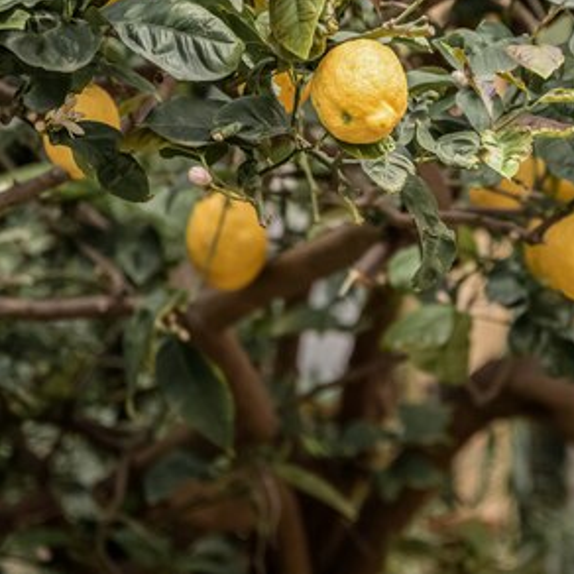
distance from camera to the lemon with leaf behind at (360, 91) (centimeters)? -> about 152 cm
how wide is the lemon with leaf behind at (360, 91), more than 11 cm? (yes/no) -> no
